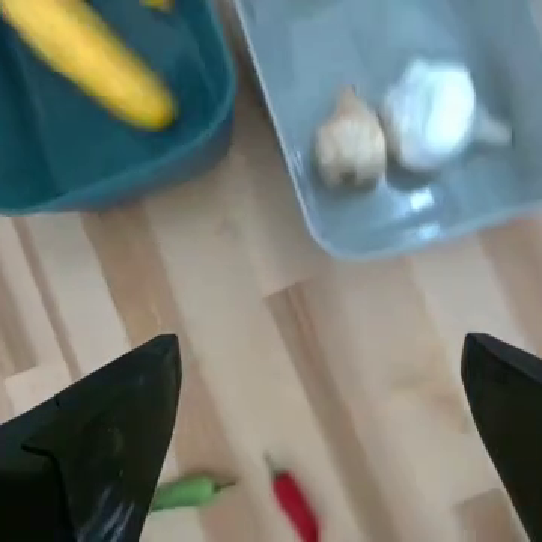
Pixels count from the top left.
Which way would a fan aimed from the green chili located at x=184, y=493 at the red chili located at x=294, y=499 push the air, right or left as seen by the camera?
right

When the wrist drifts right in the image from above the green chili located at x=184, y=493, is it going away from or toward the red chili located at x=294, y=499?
toward

